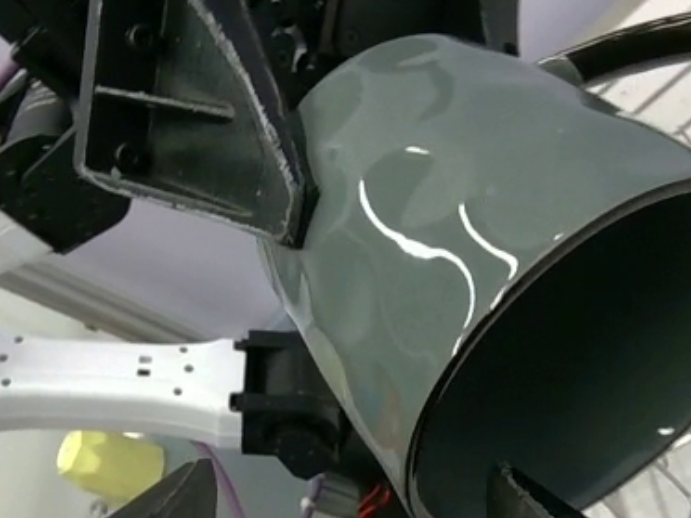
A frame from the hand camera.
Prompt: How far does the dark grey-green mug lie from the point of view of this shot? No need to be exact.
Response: 113 mm

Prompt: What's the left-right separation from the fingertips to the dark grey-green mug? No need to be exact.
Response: 31 mm to the right

